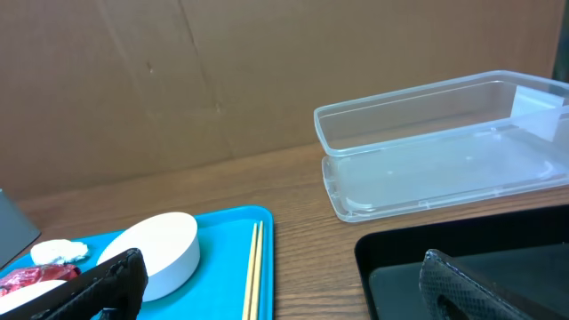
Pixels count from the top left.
Do we move right or left to line up with the black tray at (528, 234)? Answer: right
Need depth of the black tray at (528, 234) from the camera. (Unit: centimeters) Leave out the unit. Answer: 28.2
